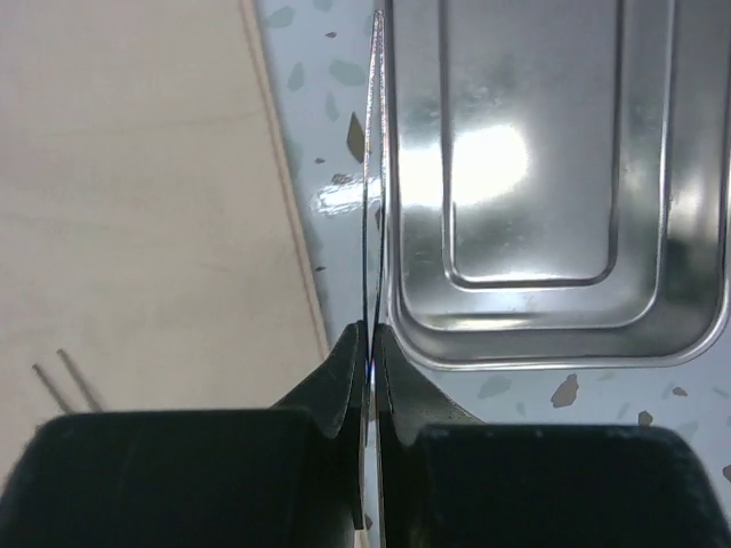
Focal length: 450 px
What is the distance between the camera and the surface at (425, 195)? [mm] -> Approximately 248 millimeters
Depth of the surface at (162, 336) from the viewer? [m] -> Approximately 0.265 meters
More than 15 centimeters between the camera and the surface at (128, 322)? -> Yes
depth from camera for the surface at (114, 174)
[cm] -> Approximately 25.1 centimeters
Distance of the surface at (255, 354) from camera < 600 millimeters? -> Yes
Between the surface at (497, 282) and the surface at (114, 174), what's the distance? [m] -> Approximately 0.224 meters
